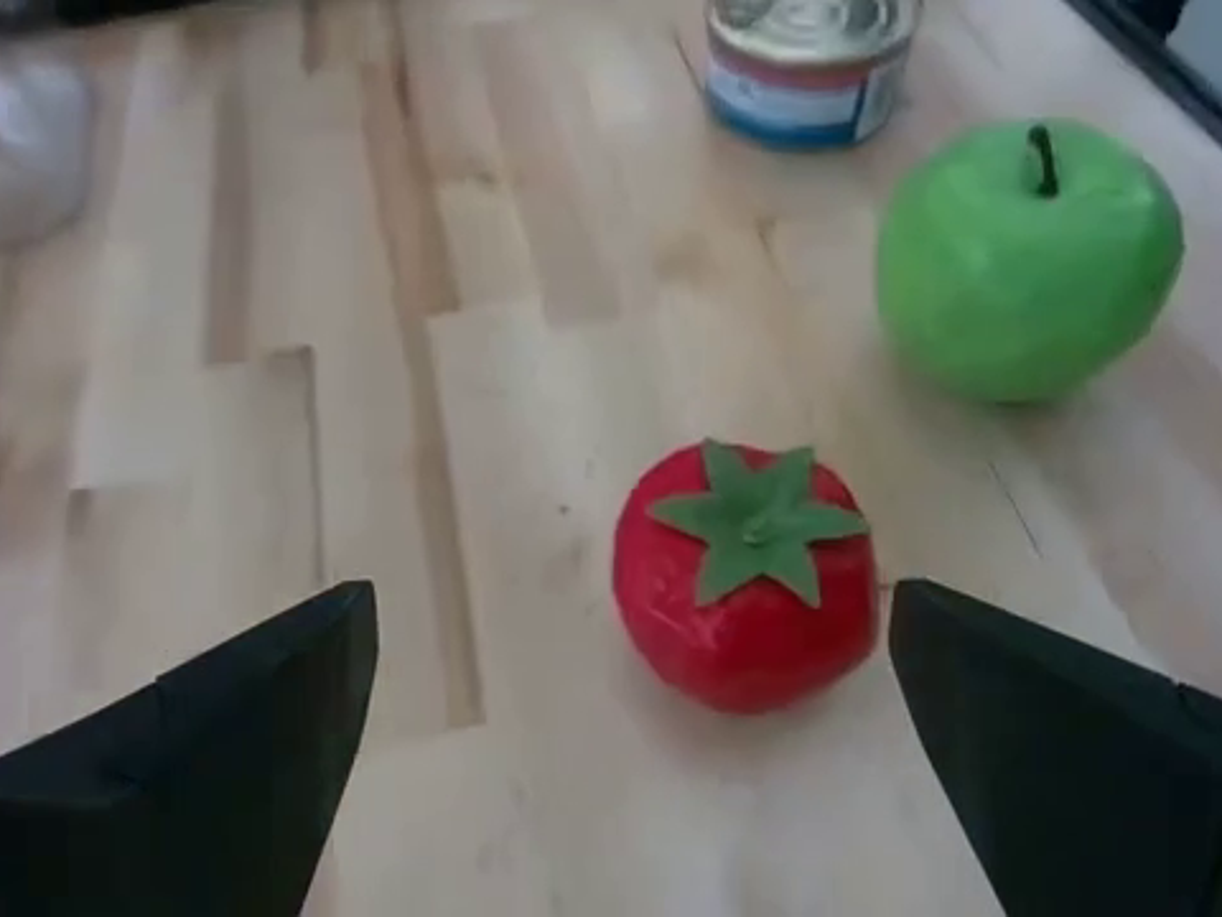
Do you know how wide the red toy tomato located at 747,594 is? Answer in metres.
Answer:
0.058m
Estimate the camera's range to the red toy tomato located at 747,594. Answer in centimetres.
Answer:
17.8cm
